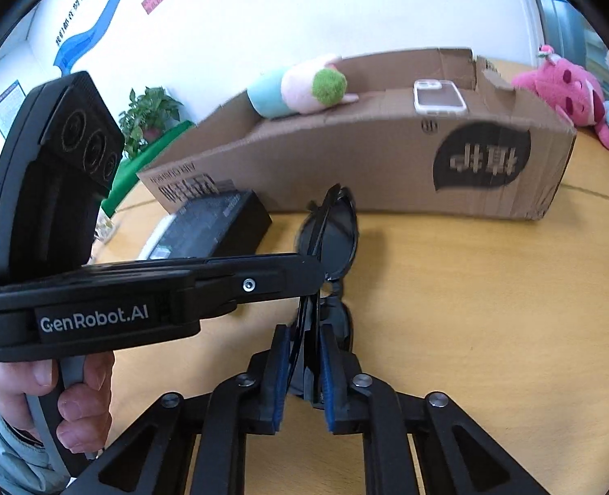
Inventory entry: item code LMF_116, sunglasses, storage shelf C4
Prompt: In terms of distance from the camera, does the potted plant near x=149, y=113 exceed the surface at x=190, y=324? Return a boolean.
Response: true

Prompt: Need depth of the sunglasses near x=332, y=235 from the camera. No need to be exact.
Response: about 14 cm

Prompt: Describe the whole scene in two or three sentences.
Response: A hand-held black gripper is positioned around a pair of dark sunglasses on a light wooden table. Behind them is an open cardboard box with a soft, colorful toy and a white phone-like item on it, and a dark box sits to the left. A pink plush toy, a potted plant and a white wall are in the background.

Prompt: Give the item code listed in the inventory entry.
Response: LMF_116

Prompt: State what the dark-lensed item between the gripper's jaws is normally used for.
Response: Shielding eyes from bright sunlight

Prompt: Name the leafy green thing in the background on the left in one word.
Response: Plant

